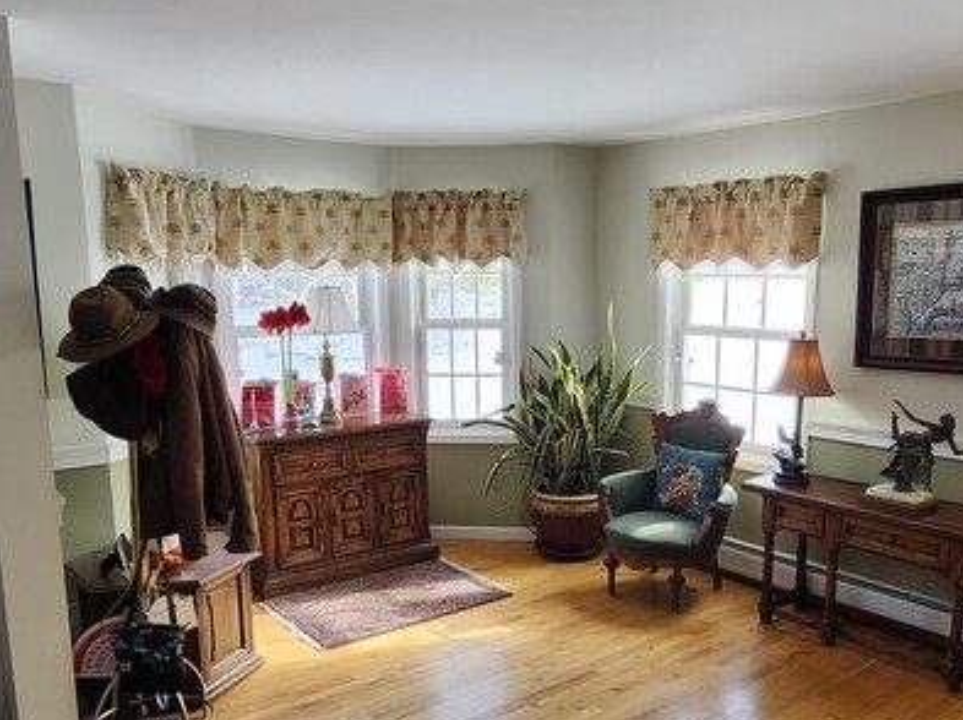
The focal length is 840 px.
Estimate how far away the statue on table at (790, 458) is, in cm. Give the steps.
Opposite edges: (782, 426), (790, 483)
True span ≈ 27.2 cm
Span in pixels = √((790 - 782)² + (483 - 426)²) = 58 px
Distance from the camera = focal length × true span / span in pixels = 840 × 27.2 / 58 = 393.9 cm
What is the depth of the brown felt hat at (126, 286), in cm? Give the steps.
Opposite edges: (104, 274), (150, 307)
True span ≈ 17.4 cm
Span in pixels = √((150 - 104)² + (307 - 274)²) = 57 px
Distance from the camera = focal length × true span / span in pixels = 840 × 17.4 / 57 = 256.4 cm
